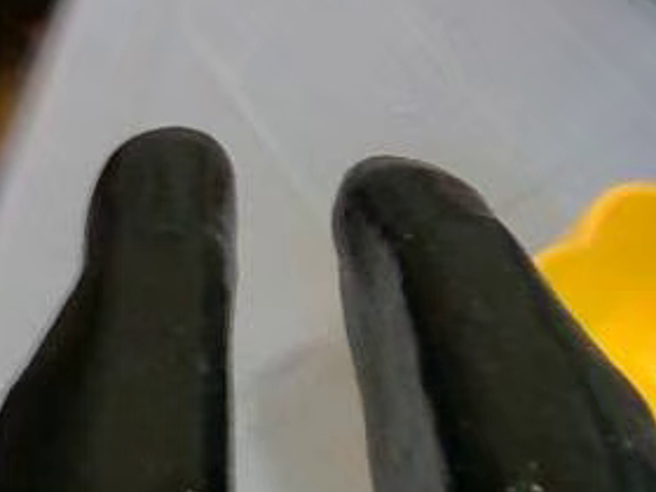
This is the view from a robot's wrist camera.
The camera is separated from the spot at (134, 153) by 9 cm.
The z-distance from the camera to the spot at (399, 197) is 9 cm.
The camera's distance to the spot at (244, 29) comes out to 29 cm.
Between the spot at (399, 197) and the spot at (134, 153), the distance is 3 cm.
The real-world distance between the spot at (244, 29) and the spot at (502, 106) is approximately 11 cm.
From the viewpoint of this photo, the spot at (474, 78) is 35 cm away.
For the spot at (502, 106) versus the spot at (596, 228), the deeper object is the spot at (502, 106).
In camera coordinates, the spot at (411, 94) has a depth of 32 cm.
